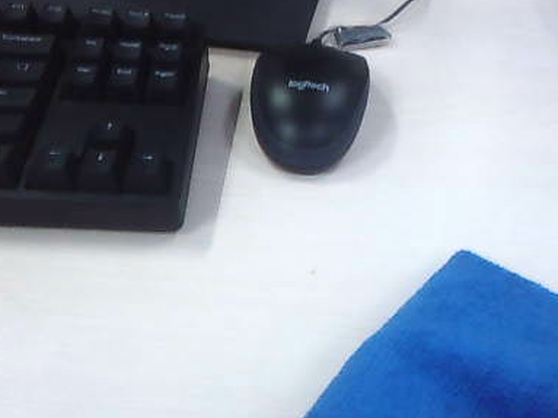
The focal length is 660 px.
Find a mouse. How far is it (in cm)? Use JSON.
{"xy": [309, 107], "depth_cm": 31.8}
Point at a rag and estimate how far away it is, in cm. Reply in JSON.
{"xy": [506, 411], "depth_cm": 19.9}
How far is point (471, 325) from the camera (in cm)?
22.8
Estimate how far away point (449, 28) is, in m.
0.455
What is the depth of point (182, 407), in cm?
22.6
